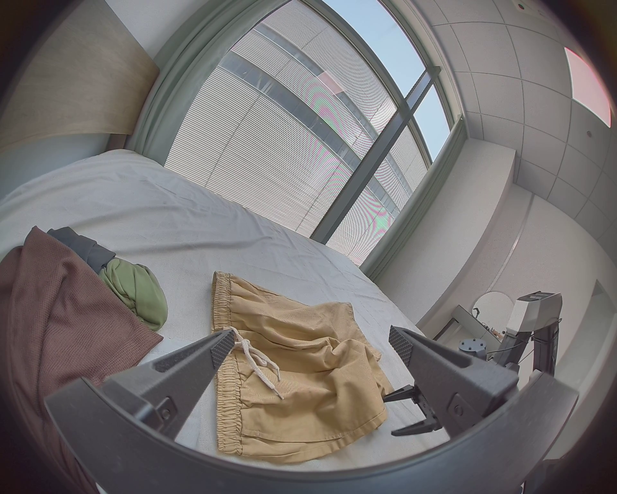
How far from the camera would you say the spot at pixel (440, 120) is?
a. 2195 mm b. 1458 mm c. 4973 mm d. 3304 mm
b.

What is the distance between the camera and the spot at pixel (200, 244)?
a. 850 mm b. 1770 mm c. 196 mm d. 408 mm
d.

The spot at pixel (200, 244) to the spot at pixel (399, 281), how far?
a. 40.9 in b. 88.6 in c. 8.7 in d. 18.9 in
b.

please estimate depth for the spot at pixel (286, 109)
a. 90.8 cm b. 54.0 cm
a.

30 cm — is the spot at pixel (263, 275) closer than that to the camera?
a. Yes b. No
b.

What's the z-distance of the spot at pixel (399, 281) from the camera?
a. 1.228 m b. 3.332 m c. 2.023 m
c.

